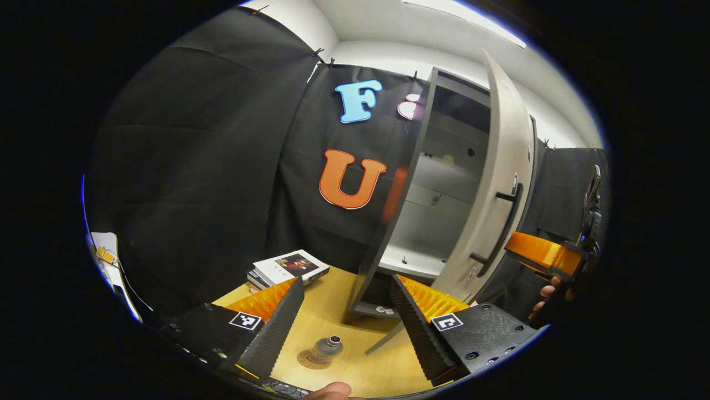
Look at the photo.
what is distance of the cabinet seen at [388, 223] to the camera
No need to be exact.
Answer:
379 millimeters
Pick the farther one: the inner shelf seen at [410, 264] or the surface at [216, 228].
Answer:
the surface at [216, 228]
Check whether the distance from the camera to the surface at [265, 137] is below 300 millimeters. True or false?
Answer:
false
